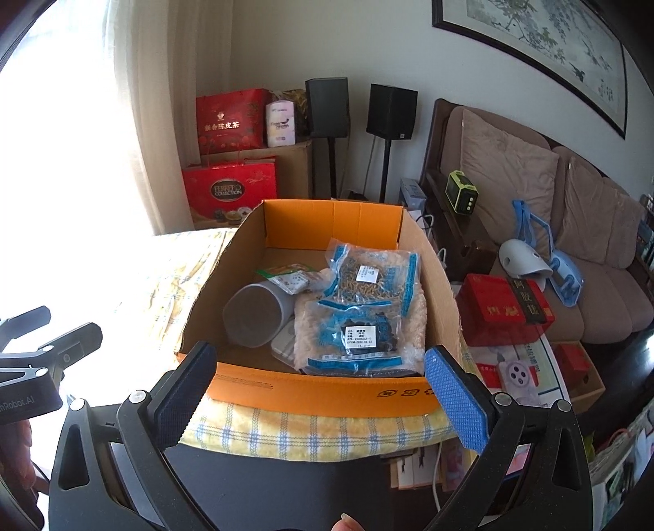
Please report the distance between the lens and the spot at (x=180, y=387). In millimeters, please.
Approximately 71 mm
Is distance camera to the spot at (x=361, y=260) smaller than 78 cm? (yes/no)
Yes
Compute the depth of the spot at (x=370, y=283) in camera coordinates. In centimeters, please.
Approximately 30.3 cm
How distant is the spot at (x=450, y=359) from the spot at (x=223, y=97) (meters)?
Approximately 0.853 m
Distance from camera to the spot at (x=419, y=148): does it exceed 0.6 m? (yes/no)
Yes
